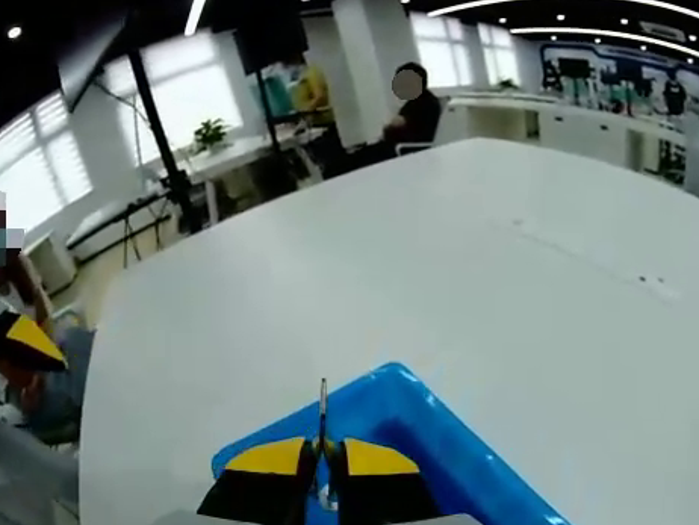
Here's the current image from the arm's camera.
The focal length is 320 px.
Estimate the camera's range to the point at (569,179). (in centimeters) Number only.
54.5
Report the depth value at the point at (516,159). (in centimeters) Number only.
70.3
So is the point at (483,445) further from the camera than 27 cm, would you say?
no
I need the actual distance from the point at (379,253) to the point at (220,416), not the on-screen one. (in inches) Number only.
10.5
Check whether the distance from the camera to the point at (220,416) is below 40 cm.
yes
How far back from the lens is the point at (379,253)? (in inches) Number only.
15.9
